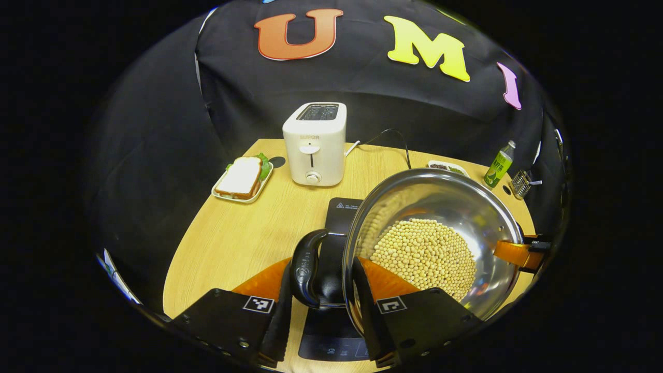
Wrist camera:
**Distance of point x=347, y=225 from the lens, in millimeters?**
about 264 mm

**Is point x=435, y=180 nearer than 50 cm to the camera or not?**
yes

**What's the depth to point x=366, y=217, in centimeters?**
about 16.2 cm

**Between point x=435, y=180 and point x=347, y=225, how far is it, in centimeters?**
about 15.9 cm

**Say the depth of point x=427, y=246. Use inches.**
about 7.5 in

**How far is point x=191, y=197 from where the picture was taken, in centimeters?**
about 52.0 cm

